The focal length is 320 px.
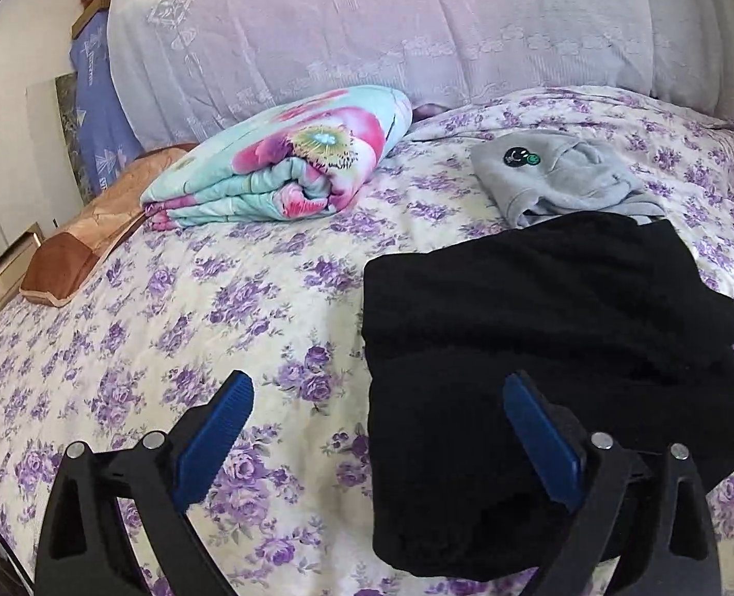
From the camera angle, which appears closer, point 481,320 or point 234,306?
point 481,320

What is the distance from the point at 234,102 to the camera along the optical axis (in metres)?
0.684

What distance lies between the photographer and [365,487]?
0.151 m

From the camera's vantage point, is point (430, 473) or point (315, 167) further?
point (315, 167)

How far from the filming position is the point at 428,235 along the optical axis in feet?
1.073

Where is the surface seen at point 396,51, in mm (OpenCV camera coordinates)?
(60, -534, 536)

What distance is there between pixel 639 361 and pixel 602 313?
0.039 meters

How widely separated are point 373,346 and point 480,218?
8.95 inches

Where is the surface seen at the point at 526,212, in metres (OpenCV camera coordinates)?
(0.170, -0.090, 0.300)

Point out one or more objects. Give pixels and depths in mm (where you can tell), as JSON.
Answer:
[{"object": "folded grey sweatshirt", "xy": [557, 181], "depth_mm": 311}, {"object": "flowered bedspread", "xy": [186, 340], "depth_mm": 249}, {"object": "folded flowered quilt", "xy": [284, 165], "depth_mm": 358}, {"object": "black pants", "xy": [551, 340], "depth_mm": 149}, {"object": "orange-brown pillow", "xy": [87, 247]}]

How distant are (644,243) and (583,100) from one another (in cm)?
50.3

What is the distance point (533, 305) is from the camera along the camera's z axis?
0.561ft

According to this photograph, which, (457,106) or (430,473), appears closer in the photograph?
(430,473)

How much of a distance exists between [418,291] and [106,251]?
1.928 feet

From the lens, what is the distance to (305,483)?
155mm

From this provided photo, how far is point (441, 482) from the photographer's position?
114 millimetres

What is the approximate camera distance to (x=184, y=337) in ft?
0.831

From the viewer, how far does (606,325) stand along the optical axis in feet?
0.463
